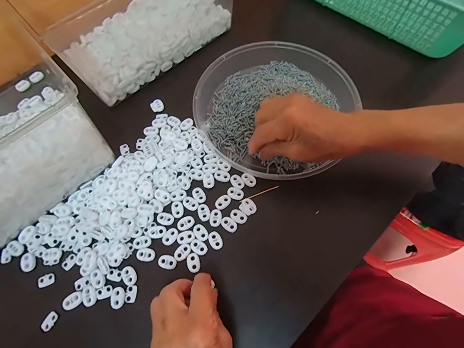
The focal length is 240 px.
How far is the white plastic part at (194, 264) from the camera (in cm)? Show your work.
Edges: (193, 252), (193, 273)
Actual size ≈ 2.5 cm
Size in the image = 273 − 252 = 21 px
Depth = focal length × actual size ÷ size in the image = 240 × 2.5 ÷ 21 = 28.6 cm
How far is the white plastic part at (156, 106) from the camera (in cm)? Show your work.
Edges: (149, 105), (164, 105)
Actual size ≈ 2.3 cm
Size in the image = 164 − 149 = 15 px
Depth = focal length × actual size ÷ size in the image = 240 × 2.3 ÷ 15 = 36.8 cm
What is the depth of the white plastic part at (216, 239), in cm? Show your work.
Edges: (211, 232), (219, 249)
Actual size ≈ 2.4 cm
Size in the image = √((219 − 211)² + (249 − 232)²) = 19 px
Depth = focal length × actual size ÷ size in the image = 240 × 2.4 ÷ 19 = 30.3 cm
